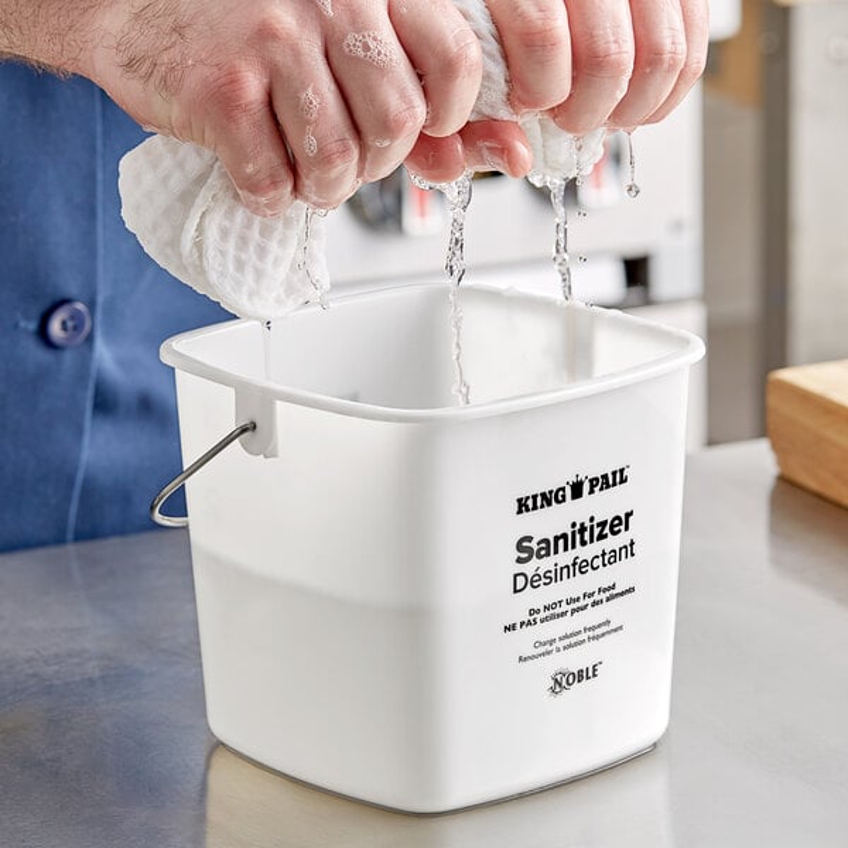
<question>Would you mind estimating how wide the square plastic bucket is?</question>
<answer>I'd put it at 19 cm.</answer>
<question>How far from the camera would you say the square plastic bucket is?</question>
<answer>99 cm from the camera.</answer>
